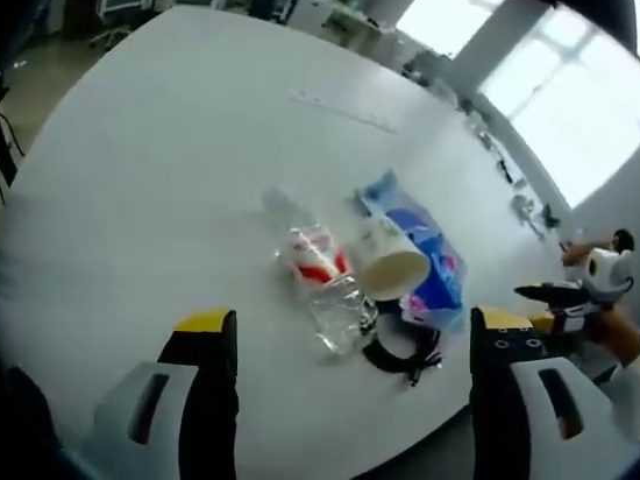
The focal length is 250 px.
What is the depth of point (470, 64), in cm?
230.8
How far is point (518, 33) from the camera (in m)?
1.732
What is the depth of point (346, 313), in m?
0.239
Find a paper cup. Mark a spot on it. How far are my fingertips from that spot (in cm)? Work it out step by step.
Where the fingertips would meet: at (340, 304), depth ≈ 12.4 cm
Paper cup: at (392, 267), depth ≈ 22.6 cm
Ahead = object depth - fingertip depth = 22.6 - 12.4 = 10.2 cm
Right of the fingertips ≈ 4.7 cm
Down from the fingertips ≈ 0.4 cm
Straight-line distance = √(ahead² + right² + down²) = √(10.2² + 4.7² + 0.4²) = 11.2 cm
